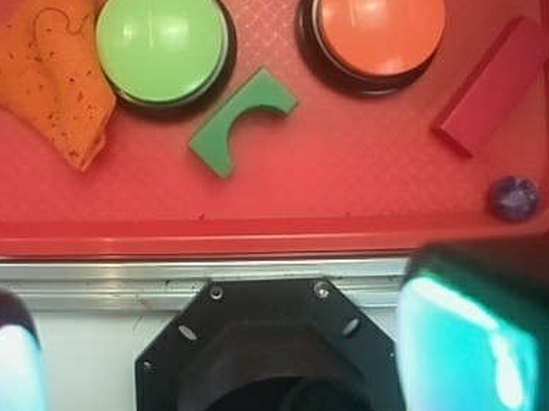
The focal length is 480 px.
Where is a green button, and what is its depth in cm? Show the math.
Location: (163, 35)
Edges: (97, 40), (226, 40)
Span in pixels = 226 - 97 = 129 px
True span ~ 7.0 cm
Depth = focal length * true span / span in pixels = 480 * 7.0 / 129 = 26.0 cm
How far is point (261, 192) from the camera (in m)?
0.290
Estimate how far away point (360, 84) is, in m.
0.274
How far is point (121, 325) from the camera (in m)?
0.285
